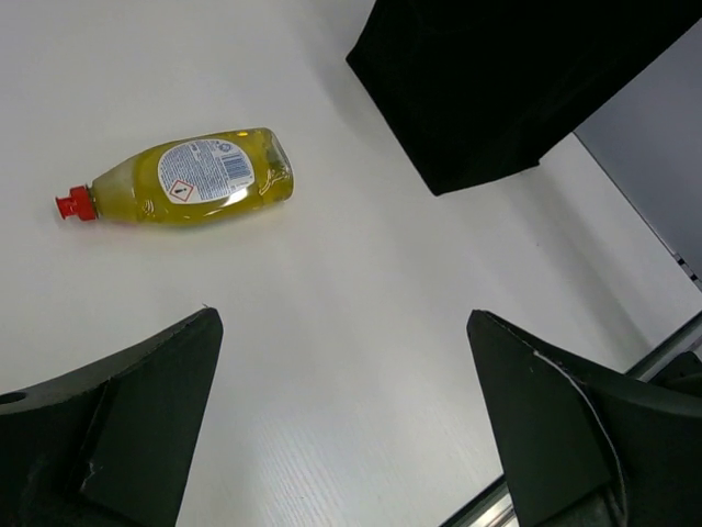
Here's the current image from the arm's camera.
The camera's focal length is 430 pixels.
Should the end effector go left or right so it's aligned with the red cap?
left
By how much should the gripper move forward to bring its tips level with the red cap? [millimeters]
approximately 187 mm
